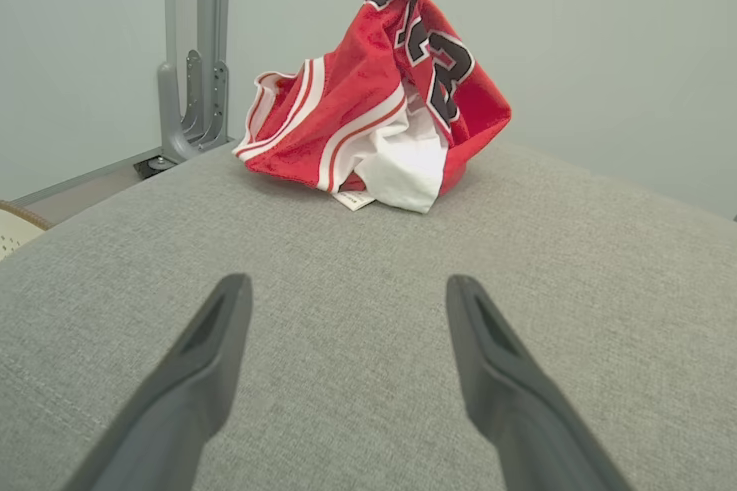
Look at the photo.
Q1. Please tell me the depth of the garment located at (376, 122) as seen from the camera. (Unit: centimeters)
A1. 32.4 cm.

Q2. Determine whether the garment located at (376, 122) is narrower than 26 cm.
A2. Yes.

